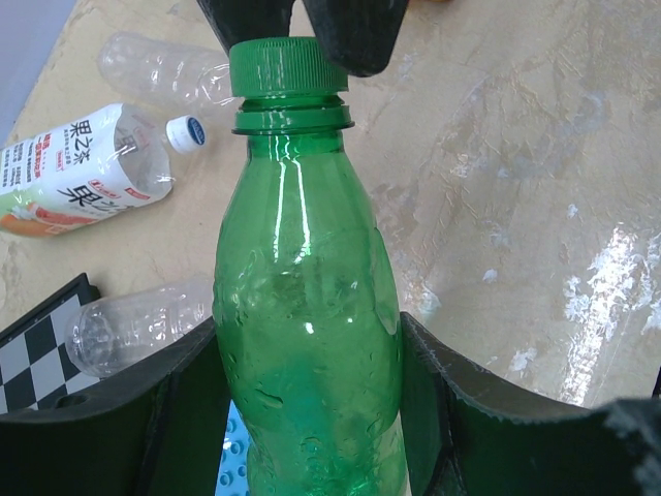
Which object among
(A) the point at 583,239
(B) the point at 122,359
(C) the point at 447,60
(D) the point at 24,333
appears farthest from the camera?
(D) the point at 24,333

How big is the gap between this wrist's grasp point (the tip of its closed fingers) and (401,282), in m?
0.16

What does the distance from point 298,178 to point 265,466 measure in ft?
0.28

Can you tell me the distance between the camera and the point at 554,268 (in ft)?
0.88

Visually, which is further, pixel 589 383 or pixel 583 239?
pixel 583 239

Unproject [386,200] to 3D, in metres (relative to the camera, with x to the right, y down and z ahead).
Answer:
(0.039, -0.040, 0.318)

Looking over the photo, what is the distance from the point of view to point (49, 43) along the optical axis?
0.53 meters

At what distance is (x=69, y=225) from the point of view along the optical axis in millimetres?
390

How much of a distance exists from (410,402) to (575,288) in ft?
0.67

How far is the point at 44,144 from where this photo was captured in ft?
1.16

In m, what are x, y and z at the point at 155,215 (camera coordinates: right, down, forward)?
(-0.178, -0.035, 0.391)

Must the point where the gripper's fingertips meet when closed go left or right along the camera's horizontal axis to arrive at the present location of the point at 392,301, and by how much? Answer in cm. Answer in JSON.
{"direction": "right", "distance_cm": 2.4}

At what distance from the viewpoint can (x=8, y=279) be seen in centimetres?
44.0

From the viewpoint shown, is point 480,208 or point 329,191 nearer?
point 329,191

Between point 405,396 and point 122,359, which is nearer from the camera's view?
point 405,396

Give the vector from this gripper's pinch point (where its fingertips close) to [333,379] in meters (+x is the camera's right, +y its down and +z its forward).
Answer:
(0.007, 0.008, -0.045)

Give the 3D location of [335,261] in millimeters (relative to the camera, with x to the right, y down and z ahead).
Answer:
(0, 3, 98)

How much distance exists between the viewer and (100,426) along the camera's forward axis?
0.193 feet

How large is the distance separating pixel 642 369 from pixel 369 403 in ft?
0.72

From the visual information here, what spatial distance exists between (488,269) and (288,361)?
0.22 meters

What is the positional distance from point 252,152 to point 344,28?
3.7 cm

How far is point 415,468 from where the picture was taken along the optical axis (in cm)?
10.4

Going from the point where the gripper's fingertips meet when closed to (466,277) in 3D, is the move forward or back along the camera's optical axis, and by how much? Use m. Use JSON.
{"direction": "forward", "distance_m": 0.137}

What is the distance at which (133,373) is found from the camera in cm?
8.8

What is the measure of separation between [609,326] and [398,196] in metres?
0.17

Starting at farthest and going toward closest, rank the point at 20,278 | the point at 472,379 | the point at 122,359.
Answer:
1. the point at 20,278
2. the point at 122,359
3. the point at 472,379

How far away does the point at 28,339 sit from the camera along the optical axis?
380 millimetres
